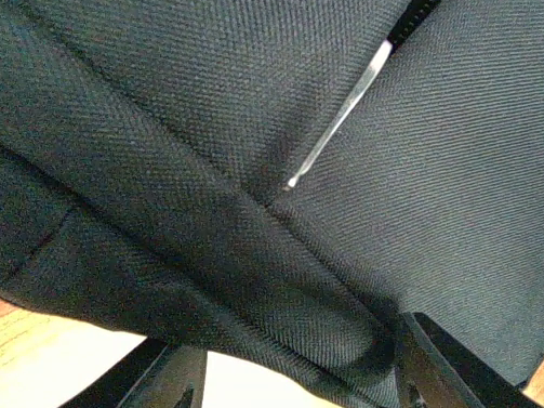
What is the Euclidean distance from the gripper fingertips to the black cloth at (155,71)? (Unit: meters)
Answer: 0.064 m.
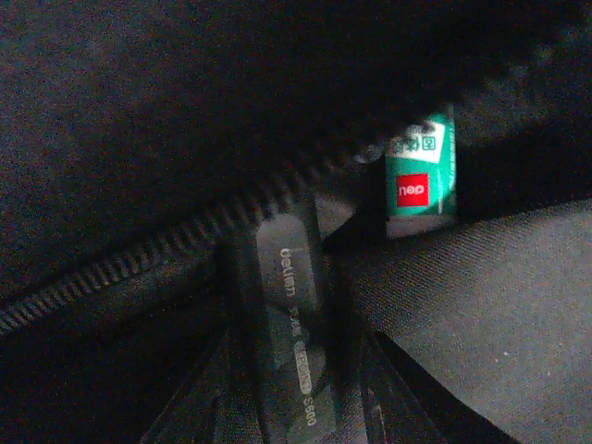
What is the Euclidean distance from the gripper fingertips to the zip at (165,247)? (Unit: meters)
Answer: 0.046 m.
